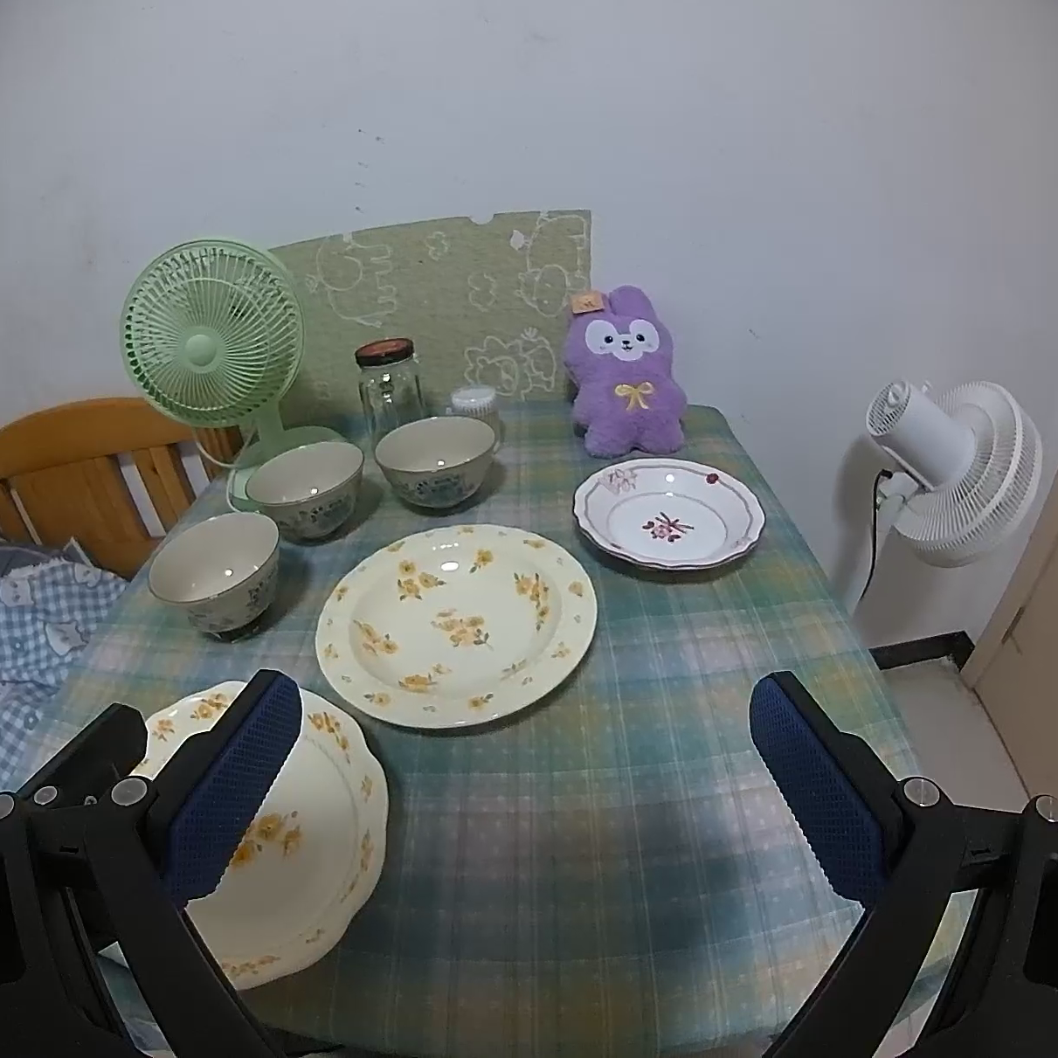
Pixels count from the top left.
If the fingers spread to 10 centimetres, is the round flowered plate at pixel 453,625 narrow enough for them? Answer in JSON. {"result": false}
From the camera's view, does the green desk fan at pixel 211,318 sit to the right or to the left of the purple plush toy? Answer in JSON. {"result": "left"}
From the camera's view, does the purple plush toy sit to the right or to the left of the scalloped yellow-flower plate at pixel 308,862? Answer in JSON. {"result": "right"}
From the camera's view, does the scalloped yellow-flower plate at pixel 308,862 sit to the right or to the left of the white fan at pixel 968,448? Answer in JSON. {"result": "left"}
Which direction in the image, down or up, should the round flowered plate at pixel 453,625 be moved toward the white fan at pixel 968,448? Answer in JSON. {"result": "up"}
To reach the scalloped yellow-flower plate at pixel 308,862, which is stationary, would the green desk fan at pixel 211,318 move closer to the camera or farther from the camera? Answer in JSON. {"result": "closer"}
